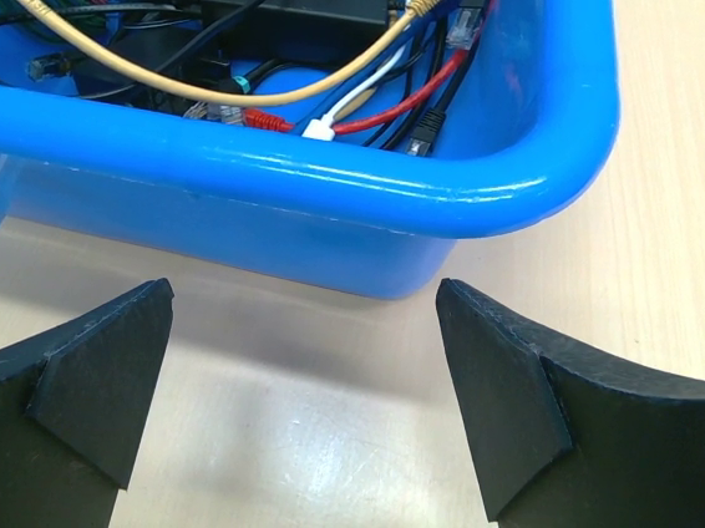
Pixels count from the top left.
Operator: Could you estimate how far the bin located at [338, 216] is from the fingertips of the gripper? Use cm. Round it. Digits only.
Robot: 4
